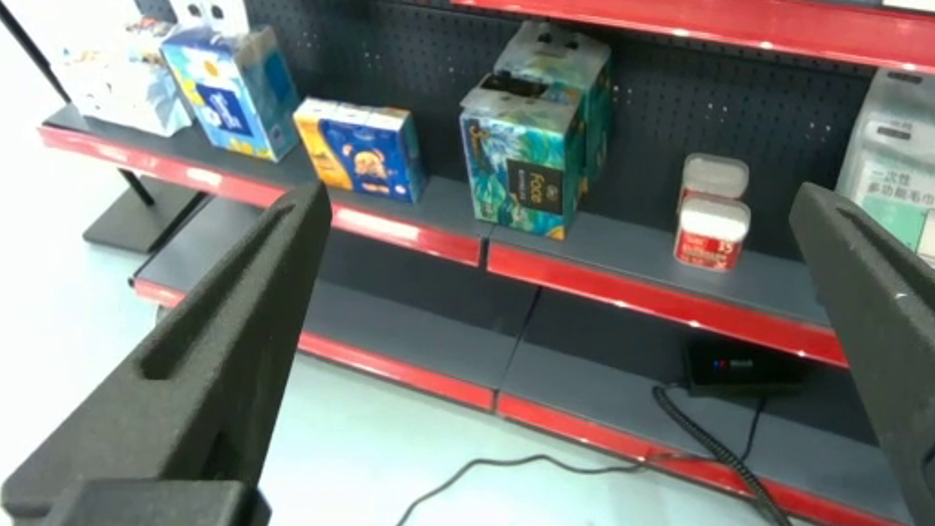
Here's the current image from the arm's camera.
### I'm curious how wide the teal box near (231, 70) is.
158 millimeters

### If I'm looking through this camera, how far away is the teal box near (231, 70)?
804 millimeters

